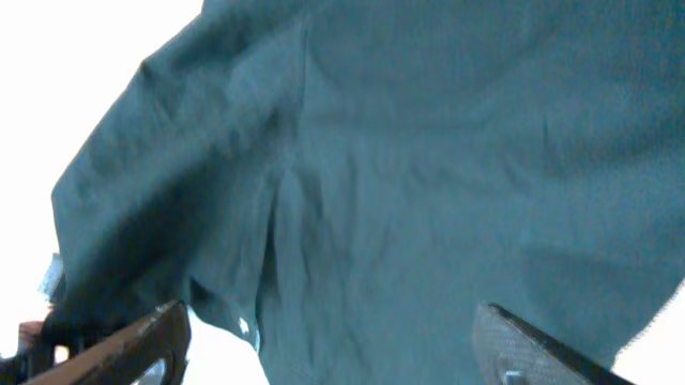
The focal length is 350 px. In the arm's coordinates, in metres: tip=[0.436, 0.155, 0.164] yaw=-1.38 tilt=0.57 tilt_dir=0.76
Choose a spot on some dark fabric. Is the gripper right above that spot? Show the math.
Dark fabric: at (367, 165)
Where the gripper would land: (416, 247)
Gap right in the picture ≈ -0.037 m
Gap up in the picture ≈ 0.063 m
Picture right, in the arm's axes = (cos(yaw), sin(yaw)) = (cos(-1.38), sin(-1.38)) = (0.190, -0.982)
Picture up, in the arm's axes = (-sin(yaw), cos(yaw)) = (0.982, 0.190)
Move = gap right × picture right + gap up × picture up = -0.037 × (0.190, -0.982) + 0.063 × (0.982, 0.190) = (0.055, 0.048) m
Target = tip + move = (0.436, 0.155) + (0.055, 0.048) = (0.491, 0.203) m
Length of the move = √(0.055² + 0.048²) = 0.073 m
Lined up (within 0.02 m)? 0.073 ≥ 0.02, so no
